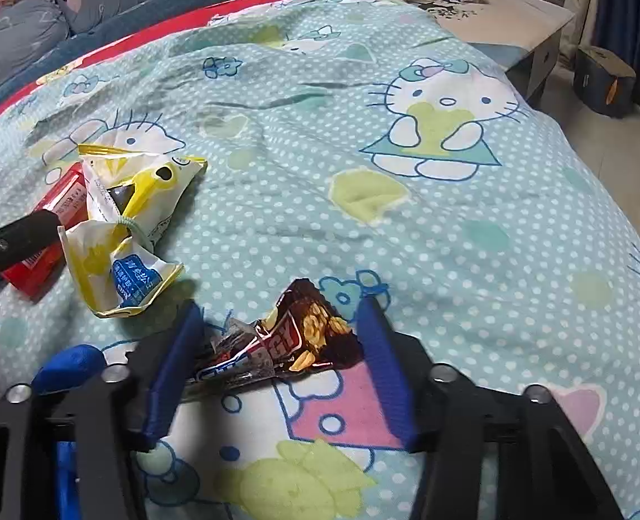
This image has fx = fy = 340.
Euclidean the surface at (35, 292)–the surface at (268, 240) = 13.2 cm.
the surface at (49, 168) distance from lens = 19.9 cm.
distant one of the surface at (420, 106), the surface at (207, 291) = The surface at (420, 106).
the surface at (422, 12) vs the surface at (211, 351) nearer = The surface at (211, 351).
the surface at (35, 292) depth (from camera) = 13.8 cm.
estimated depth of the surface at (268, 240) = 13.9 cm.
